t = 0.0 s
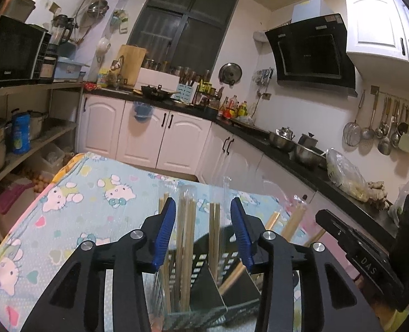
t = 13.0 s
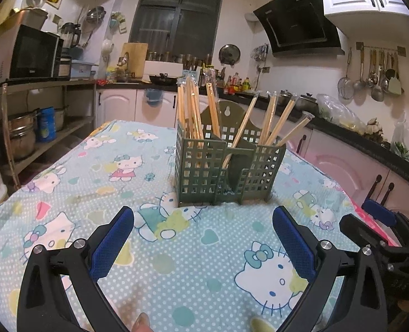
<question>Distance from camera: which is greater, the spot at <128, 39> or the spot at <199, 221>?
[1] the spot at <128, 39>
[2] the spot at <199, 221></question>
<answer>[1] the spot at <128, 39></answer>
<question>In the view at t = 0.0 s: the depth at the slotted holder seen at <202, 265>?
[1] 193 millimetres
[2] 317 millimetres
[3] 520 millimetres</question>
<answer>[1] 193 millimetres</answer>
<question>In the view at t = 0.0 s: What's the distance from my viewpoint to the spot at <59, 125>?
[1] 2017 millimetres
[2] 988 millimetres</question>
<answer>[2] 988 millimetres</answer>
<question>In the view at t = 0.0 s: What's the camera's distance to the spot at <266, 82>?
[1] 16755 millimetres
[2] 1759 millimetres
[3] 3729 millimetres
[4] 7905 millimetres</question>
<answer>[2] 1759 millimetres</answer>
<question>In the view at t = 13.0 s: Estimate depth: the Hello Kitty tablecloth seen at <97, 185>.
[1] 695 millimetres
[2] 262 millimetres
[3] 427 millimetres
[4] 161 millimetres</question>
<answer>[2] 262 millimetres</answer>
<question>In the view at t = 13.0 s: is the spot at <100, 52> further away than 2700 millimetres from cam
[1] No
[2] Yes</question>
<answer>[1] No</answer>
